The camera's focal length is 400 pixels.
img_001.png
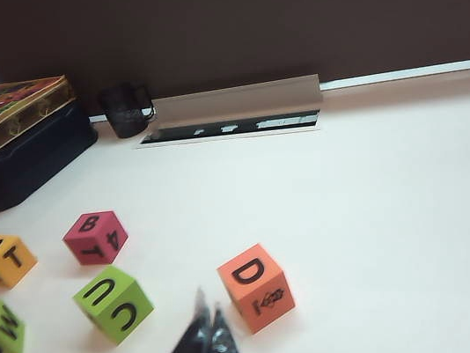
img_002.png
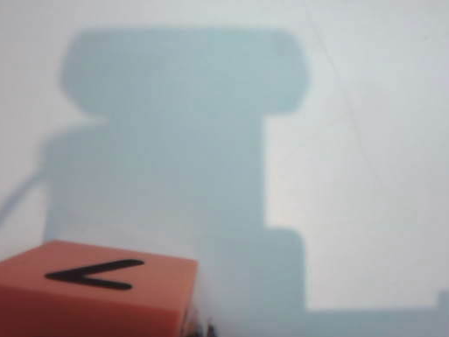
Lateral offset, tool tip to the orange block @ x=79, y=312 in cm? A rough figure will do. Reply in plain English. Around 3 cm to the left.
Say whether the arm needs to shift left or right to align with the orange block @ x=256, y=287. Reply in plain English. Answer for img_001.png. Right, no doubt.
